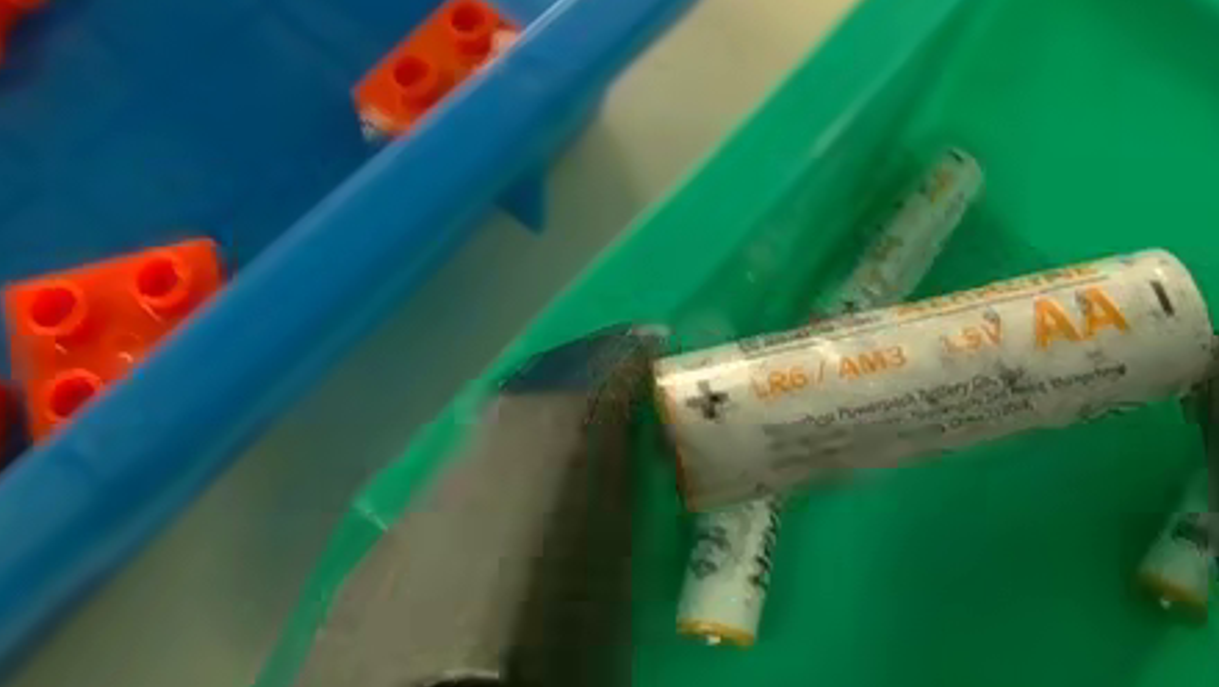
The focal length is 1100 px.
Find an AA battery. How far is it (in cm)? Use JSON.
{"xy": [932, 369], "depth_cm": 9.5}
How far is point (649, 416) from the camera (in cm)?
9.6
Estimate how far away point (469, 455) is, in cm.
7.3
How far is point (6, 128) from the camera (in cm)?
20.1
